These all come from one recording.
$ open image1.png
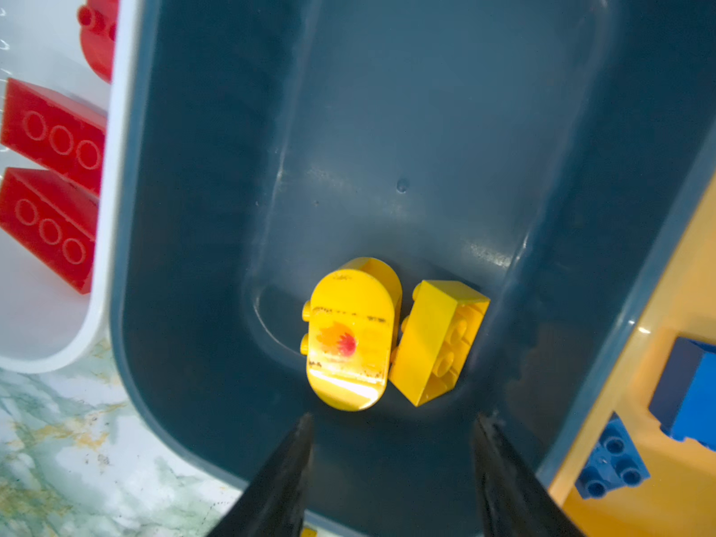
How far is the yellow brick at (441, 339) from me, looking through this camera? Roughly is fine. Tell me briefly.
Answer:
Close to 12 cm.
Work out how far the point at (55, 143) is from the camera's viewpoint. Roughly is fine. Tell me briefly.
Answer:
17 cm, roughly.
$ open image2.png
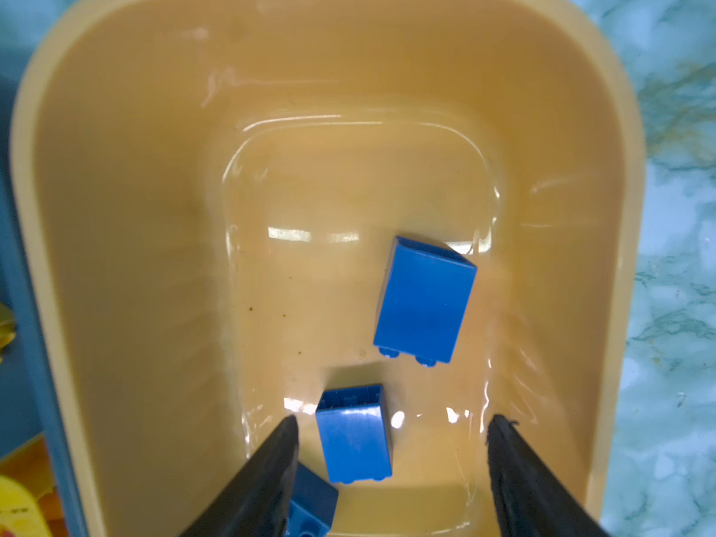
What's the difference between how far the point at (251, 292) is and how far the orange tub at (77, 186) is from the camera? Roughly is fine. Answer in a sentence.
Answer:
It's 6 cm deeper.
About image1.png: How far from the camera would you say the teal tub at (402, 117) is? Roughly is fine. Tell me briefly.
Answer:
Approximately 14 cm.
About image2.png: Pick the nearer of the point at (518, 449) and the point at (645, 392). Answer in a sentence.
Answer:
That's the point at (518, 449).
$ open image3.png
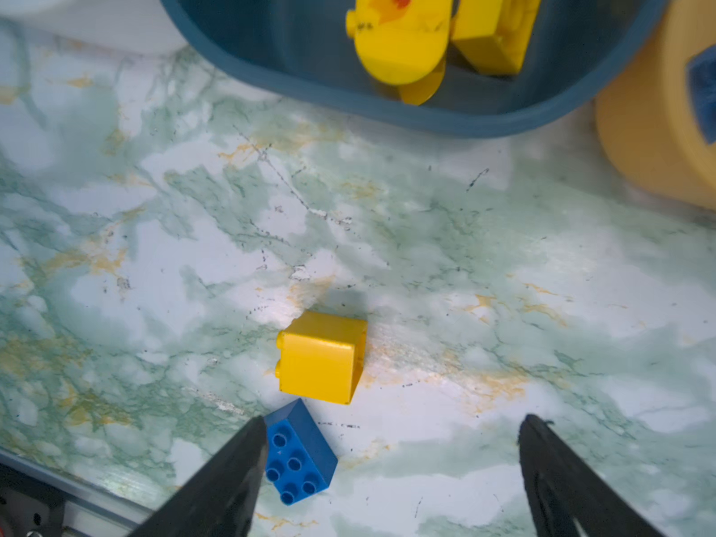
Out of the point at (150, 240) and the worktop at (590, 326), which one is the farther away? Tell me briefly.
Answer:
Farther: the point at (150, 240)
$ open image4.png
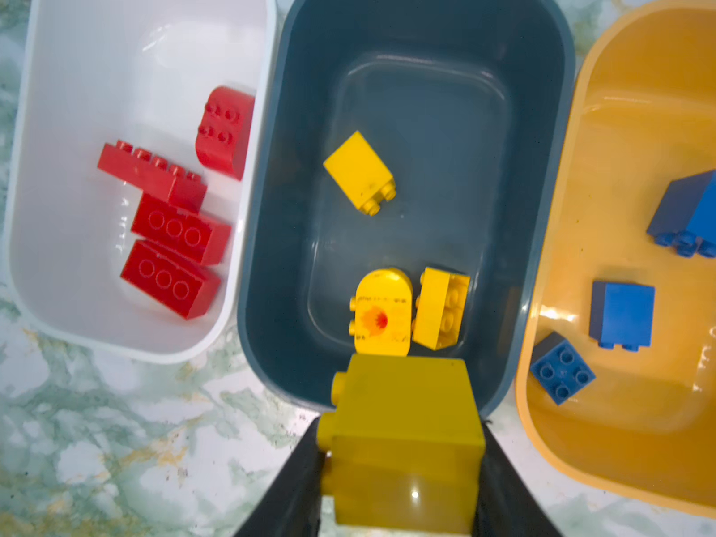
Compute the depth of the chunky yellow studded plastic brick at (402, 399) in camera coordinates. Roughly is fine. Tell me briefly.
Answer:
Estimated at 9 cm.
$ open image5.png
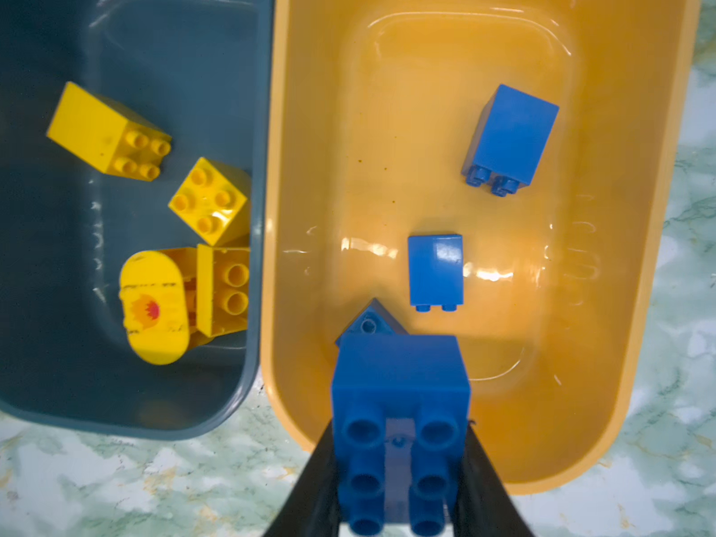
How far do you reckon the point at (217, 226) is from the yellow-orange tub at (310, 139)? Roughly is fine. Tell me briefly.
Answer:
Best guess: 7 cm.
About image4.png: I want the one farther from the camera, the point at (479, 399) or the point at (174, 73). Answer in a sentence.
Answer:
That's the point at (174, 73).
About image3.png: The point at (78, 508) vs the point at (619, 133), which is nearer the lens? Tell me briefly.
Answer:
The point at (619, 133), I think.
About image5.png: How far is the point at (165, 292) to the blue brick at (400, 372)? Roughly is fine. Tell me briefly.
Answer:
16 cm or so.
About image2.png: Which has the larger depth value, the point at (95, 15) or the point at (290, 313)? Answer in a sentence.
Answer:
I'd go with the point at (290, 313).
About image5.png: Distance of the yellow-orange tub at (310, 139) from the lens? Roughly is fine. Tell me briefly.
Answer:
Roughly 16 cm.
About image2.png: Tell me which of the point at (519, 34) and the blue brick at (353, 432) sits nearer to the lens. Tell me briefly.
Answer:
the point at (519, 34)
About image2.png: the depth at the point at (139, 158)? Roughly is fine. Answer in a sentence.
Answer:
I'd estimate 11 cm.
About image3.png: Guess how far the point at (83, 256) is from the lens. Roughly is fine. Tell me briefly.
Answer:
22 cm, roughly.
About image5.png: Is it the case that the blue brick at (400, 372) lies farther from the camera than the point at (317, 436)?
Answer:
Nope
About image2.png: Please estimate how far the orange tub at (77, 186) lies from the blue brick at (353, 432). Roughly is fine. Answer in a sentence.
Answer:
My estimate is 13 cm.
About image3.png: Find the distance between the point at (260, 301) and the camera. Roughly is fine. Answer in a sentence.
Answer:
It's about 19 cm away.
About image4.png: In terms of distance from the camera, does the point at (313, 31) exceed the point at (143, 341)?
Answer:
Nope
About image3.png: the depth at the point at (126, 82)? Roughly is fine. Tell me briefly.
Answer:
Close to 19 cm.
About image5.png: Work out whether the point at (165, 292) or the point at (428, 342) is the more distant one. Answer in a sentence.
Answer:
I'd go with the point at (165, 292).
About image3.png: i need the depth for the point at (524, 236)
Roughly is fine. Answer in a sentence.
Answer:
The point at (524, 236) sits about 15 cm away.
